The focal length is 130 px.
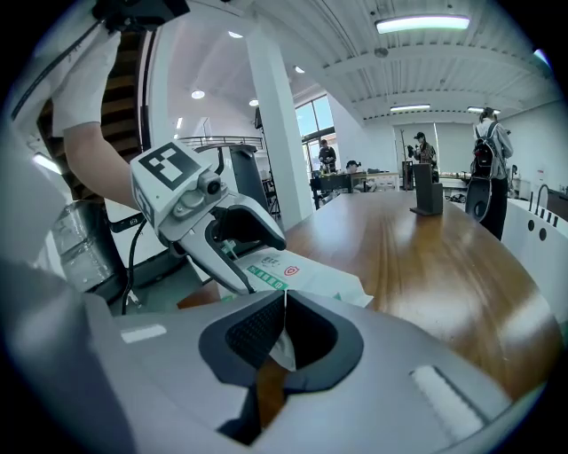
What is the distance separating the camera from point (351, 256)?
0.233 metres

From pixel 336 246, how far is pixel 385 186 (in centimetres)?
549.6

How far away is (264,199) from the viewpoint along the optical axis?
135.9 cm

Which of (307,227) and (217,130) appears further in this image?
(217,130)

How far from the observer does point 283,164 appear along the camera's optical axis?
104.7 centimetres

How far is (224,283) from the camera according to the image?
0.118 meters

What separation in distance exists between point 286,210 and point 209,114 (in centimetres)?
686.8

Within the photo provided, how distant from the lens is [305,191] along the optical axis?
1.157 metres

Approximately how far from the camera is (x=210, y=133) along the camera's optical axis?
5.057 meters

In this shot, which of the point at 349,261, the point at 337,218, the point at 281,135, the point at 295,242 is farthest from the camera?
the point at 281,135

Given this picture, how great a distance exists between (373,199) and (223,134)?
7.292 m

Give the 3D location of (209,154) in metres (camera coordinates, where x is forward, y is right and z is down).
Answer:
(0.965, -0.644, -0.598)

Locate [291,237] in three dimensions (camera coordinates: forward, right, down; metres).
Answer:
(0.370, 0.017, 0.032)

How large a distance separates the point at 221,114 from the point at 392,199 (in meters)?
7.521

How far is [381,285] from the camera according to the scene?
154 mm

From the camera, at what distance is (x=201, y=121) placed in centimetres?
458.3

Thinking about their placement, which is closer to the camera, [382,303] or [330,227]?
[382,303]

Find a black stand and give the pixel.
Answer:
(430, 198)
